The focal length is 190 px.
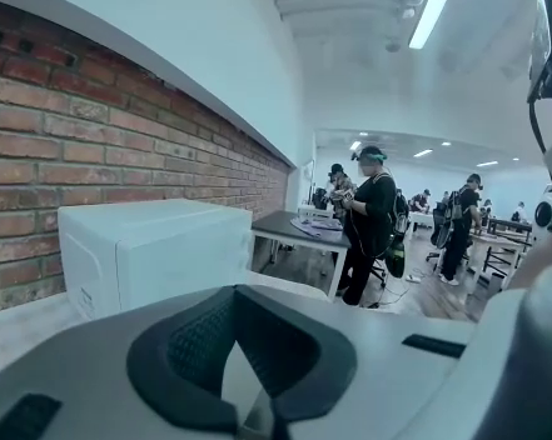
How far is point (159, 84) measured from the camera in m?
0.479

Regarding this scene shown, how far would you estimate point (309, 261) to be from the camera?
320.7cm

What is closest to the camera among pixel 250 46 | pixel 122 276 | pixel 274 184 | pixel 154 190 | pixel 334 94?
pixel 122 276

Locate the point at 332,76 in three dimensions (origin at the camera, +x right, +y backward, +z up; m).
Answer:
(1.040, -2.627, 2.281)

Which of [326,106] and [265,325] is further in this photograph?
[326,106]

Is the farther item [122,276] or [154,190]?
[154,190]

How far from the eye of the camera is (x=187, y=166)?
2.404 ft

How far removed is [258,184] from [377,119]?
239.7 cm

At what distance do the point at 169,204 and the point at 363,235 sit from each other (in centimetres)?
157.6

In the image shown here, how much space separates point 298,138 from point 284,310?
283.8 centimetres

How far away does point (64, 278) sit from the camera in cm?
29.6

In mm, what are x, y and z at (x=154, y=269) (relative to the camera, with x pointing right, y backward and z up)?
(-173, -236, -78)

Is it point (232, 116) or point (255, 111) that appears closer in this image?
point (232, 116)

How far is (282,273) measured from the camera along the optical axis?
2.633 metres

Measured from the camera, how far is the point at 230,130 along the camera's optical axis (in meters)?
1.045

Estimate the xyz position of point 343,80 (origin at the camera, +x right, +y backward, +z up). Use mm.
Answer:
(1207, -2609, 2188)

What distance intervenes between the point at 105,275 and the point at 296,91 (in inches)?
104.11

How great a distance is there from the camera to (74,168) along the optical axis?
289 millimetres

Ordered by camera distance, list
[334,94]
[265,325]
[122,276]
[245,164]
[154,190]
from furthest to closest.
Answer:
[334,94]
[245,164]
[154,190]
[122,276]
[265,325]

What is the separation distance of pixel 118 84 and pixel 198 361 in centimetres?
67.1

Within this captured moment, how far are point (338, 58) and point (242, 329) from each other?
358.5 centimetres

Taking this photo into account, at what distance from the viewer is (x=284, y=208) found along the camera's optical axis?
10.532 feet

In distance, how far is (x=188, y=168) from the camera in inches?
29.14
